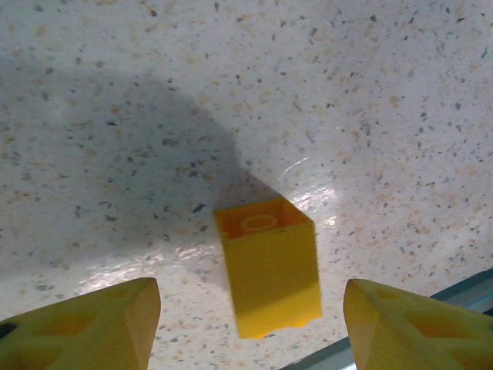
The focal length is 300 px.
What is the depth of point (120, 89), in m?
0.10
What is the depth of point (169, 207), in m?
0.12
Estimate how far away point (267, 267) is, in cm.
9.8
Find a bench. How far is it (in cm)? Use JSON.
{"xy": [385, 116], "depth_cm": 12.7}
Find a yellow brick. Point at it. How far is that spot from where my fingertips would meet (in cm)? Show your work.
Where the fingertips would meet: pixel (250, 294), depth ≈ 9.3 cm
Yellow brick: pixel (269, 270), depth ≈ 9.9 cm
Forward = object depth − fingertip depth = 9.9 − 9.3 = 0.6 cm
Right of the fingertips ≈ 0.6 cm
Down from the fingertips ≈ -0.6 cm
Distance = √(forward² + right² + down²) = √(0.6² + 0.6² + (-0.6)²) = 1.0 cm
